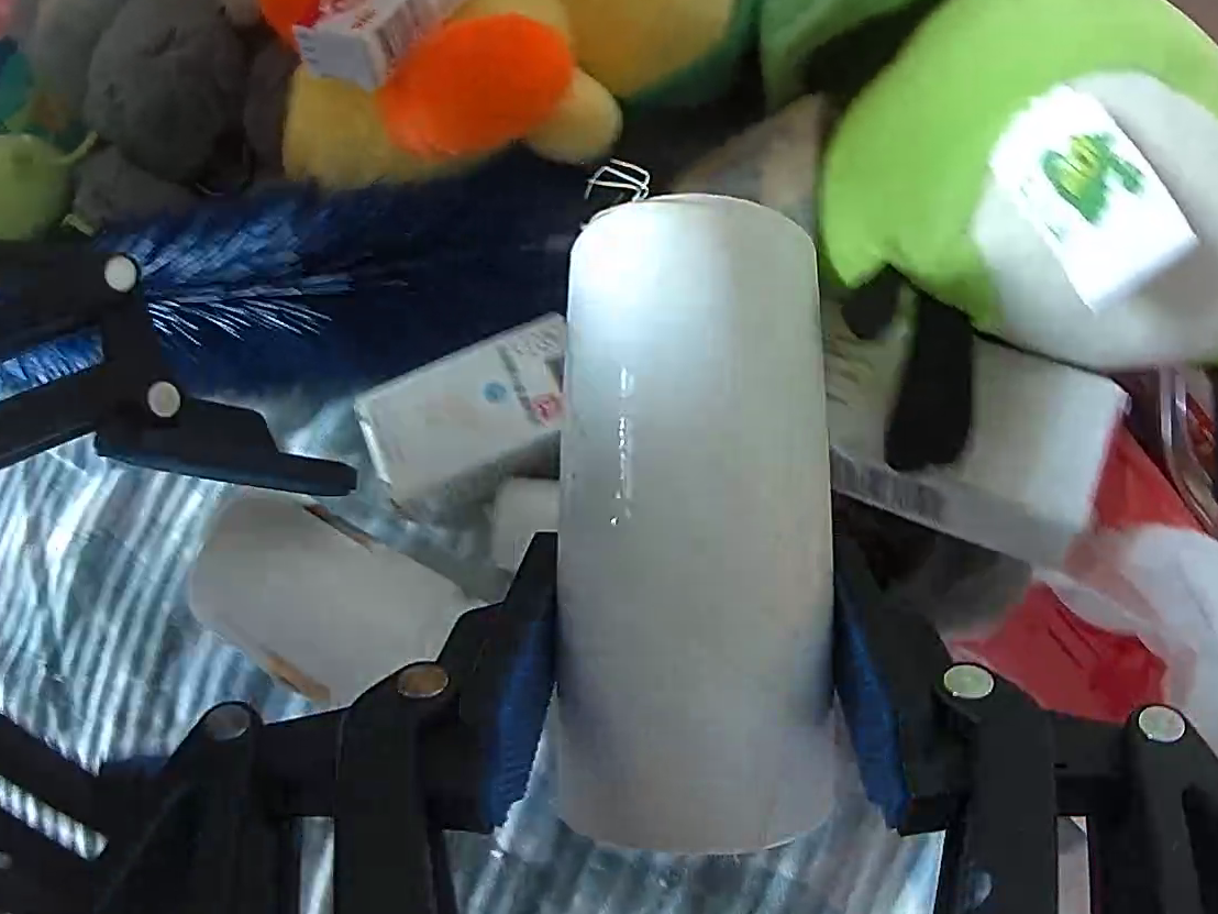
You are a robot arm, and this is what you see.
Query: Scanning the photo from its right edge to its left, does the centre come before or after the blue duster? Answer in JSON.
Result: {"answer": "before"}
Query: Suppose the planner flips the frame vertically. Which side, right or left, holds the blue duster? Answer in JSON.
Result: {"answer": "left"}
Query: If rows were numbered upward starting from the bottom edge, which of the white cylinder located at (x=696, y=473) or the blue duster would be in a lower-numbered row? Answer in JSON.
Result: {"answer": "the white cylinder"}
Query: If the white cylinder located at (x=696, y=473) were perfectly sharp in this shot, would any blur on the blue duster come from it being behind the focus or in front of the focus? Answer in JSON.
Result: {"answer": "behind the focus"}
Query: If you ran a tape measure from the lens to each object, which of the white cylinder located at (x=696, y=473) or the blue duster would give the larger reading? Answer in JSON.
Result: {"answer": "the blue duster"}
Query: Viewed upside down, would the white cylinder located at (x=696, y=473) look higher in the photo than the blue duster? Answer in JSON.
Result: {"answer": "yes"}
